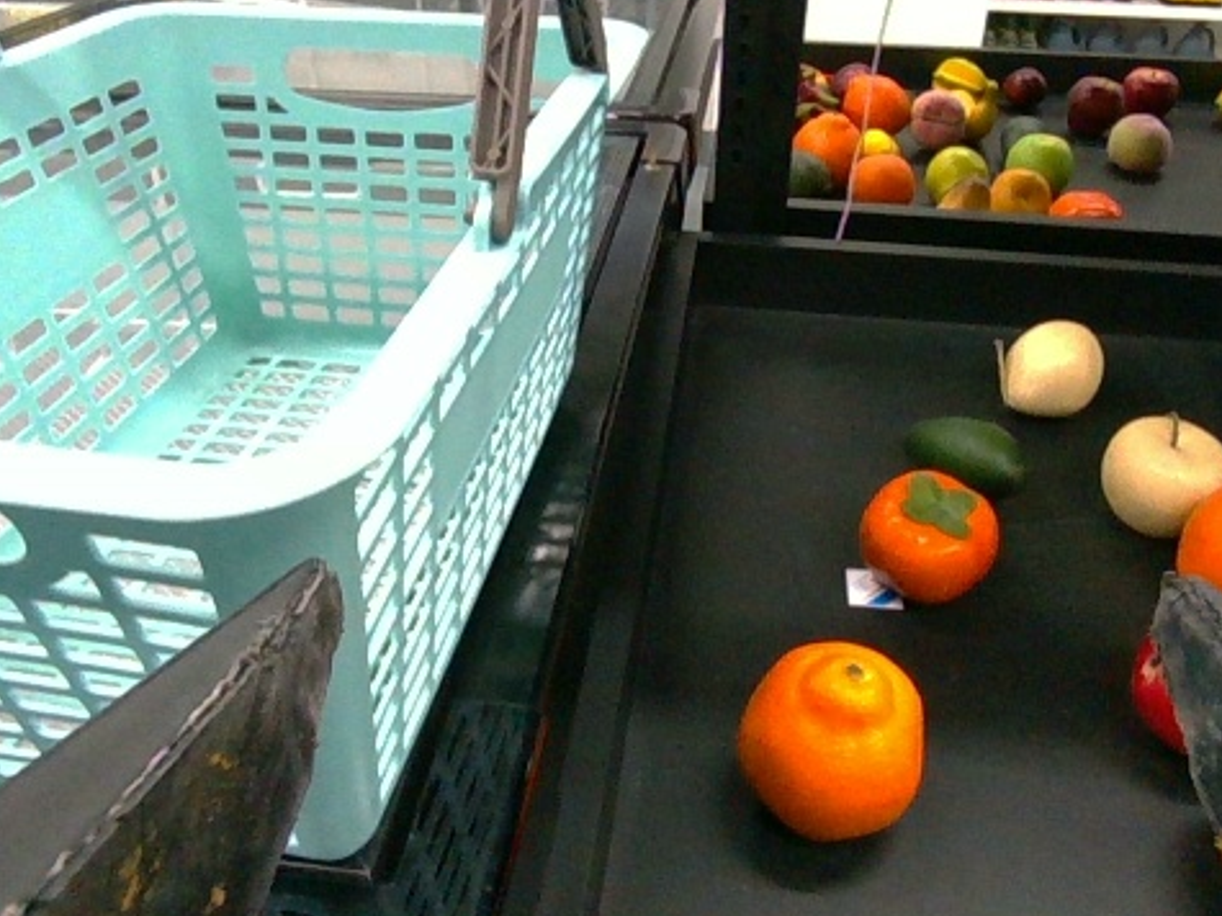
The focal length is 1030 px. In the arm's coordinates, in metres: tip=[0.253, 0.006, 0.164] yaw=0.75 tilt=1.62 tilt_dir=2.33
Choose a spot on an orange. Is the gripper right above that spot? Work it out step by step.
Orange: at (834, 737)
Where the gripper would land: below the image
Gap right in the image ~ 0.084 m
Gap up in the image ~ 0.275 m
Image right, in the arm's axes = (cos(yaw), sin(yaw)) = (cos(0.75), sin(0.75)) = (0.732, 0.682)
Image up, in the arm's axes = (-sin(yaw), cos(yaw)) = (-0.682, 0.732)
Move = gap right * image right + gap up * image up = 0.084 * (0.732, 0.682) + 0.275 * (-0.682, 0.732) = (-0.126, 0.259) m
Goal = tip + move = (0.253, 0.006) + (-0.126, 0.259) = (0.127, 0.265) m
Distance to move = sqrt((-0.126)**2 + 0.259**2) = 0.288 m
Lined up (within 0.02 m)? 0.288 >= 0.02, so no
